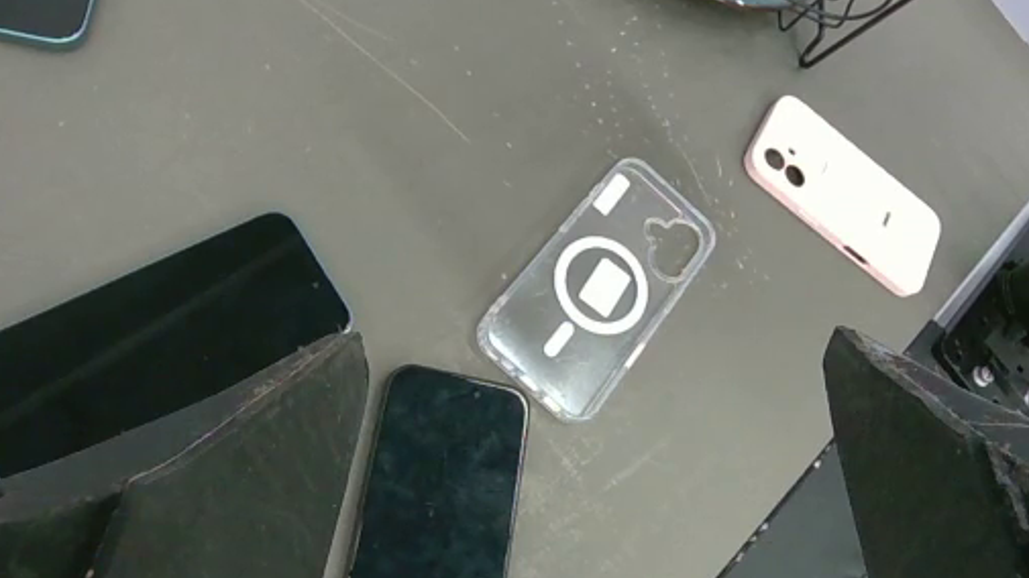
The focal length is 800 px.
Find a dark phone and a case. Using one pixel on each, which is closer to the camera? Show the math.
Dark phone: at (139, 349), depth ≈ 33.1 cm
Case: at (573, 320), depth ≈ 42.7 cm
Comparison: 33.1 < 42.7
Closer: dark phone
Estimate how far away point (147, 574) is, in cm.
7.9
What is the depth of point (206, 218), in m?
0.367
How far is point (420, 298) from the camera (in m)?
0.396
